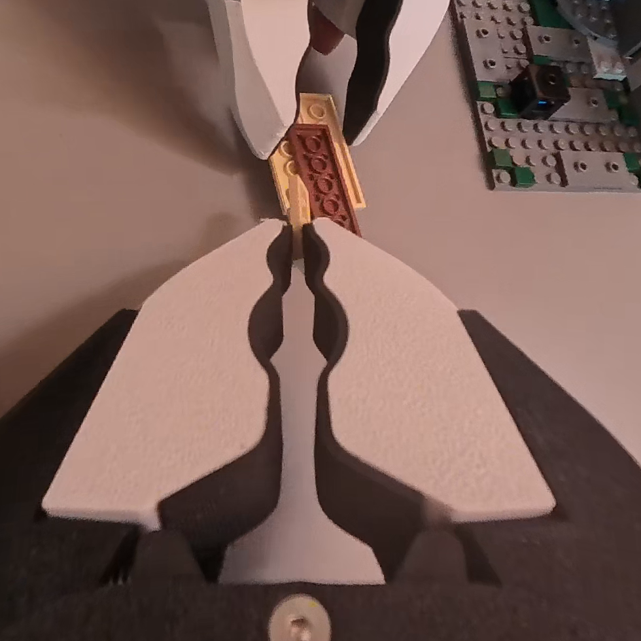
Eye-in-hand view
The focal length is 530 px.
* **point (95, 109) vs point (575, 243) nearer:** point (95, 109)
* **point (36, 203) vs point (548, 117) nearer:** point (36, 203)
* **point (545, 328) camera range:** 20.7 centimeters
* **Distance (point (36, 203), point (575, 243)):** 20.5 centimeters
